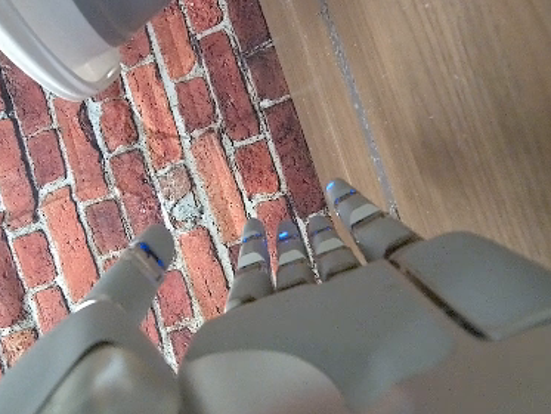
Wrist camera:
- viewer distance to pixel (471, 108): 6.3in
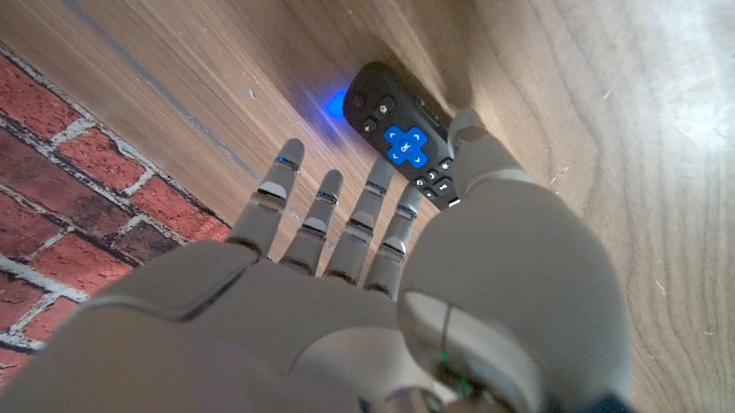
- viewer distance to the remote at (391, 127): 5.4in
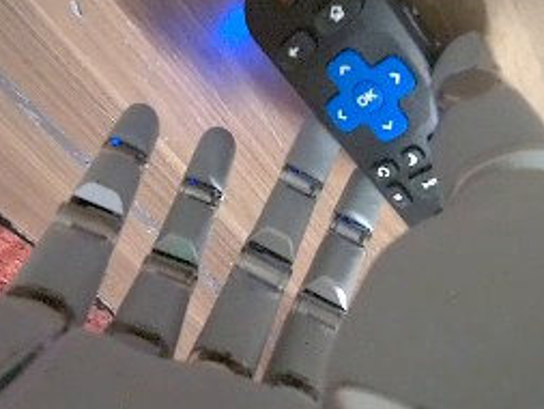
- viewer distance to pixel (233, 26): 6.9in
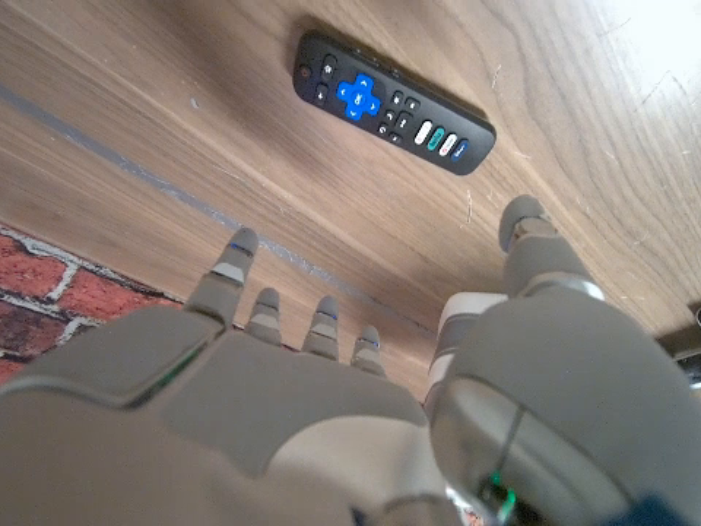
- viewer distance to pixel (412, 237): 13.1in
